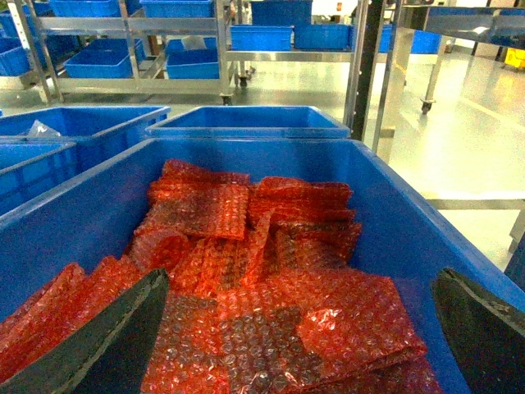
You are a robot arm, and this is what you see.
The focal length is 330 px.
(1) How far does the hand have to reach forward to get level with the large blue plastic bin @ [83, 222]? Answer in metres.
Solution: About 0.20 m, forward only.
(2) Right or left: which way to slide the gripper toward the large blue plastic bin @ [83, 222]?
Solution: Confirmed: left.
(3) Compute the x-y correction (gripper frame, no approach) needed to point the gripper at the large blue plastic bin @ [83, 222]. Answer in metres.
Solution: It's 0.20 m to the left and 0.11 m down.
